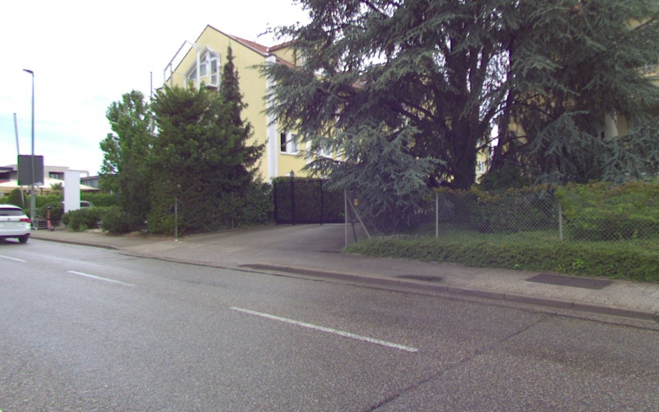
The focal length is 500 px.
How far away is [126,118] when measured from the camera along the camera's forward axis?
149ft

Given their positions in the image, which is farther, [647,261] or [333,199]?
[333,199]

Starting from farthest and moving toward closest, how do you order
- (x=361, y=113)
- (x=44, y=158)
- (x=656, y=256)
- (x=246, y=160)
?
(x=44, y=158), (x=246, y=160), (x=361, y=113), (x=656, y=256)

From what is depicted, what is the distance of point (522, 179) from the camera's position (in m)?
13.2

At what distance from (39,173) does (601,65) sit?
27812mm

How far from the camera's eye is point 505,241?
35.7ft

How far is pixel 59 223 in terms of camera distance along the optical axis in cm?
2730

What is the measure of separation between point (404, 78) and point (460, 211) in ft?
19.2

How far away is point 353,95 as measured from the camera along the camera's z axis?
15.0 meters

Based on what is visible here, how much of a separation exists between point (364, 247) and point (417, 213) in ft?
10.4

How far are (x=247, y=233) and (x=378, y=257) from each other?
9.32 m

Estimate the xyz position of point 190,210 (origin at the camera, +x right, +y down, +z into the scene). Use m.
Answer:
(-5.26, 0.14, 19.03)

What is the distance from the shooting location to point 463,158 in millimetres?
15927

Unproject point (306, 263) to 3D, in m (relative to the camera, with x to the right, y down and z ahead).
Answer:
(-0.55, 1.32, 12.00)

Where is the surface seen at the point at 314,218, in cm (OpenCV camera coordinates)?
(-71, 57, 2438)

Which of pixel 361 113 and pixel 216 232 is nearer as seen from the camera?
pixel 361 113

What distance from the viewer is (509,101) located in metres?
13.8

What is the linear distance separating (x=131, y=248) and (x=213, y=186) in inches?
153

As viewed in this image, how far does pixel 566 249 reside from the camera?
9094 mm

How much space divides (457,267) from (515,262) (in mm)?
1193

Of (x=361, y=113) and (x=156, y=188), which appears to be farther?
(x=156, y=188)

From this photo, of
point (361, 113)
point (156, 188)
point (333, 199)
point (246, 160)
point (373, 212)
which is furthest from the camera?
point (333, 199)

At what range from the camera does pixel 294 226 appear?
21696 mm
